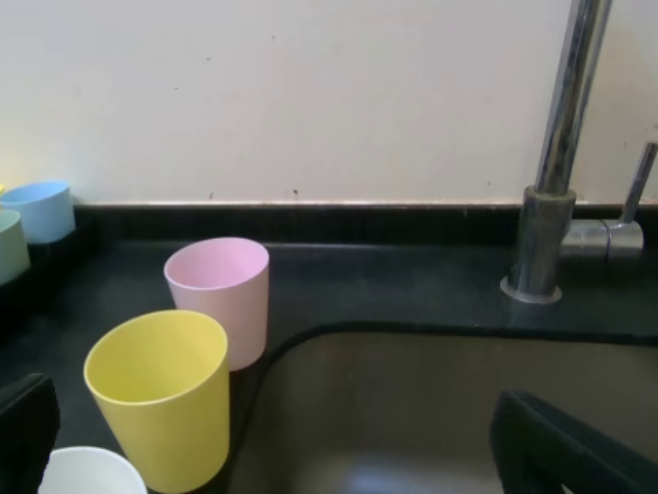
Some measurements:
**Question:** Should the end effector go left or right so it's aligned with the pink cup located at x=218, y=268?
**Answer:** left

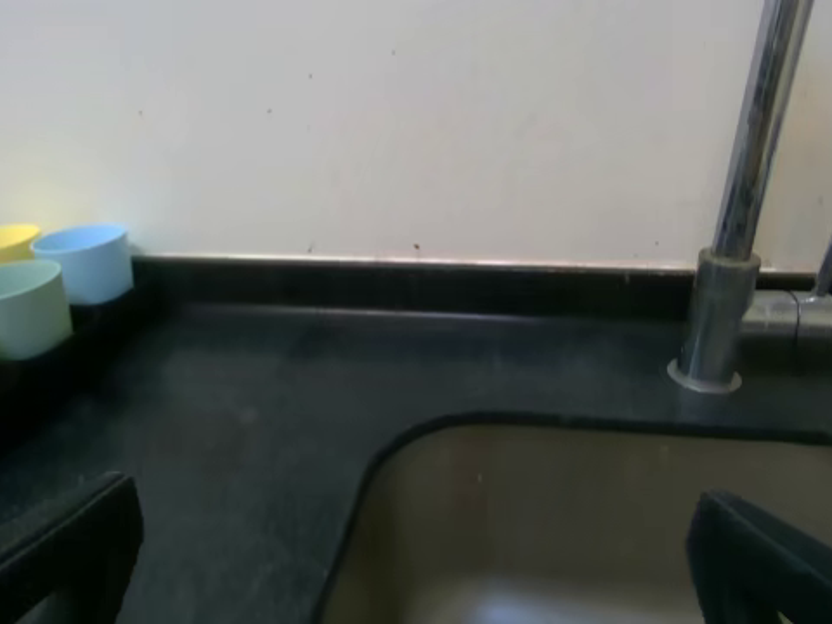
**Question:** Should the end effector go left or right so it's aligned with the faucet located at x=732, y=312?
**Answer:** right

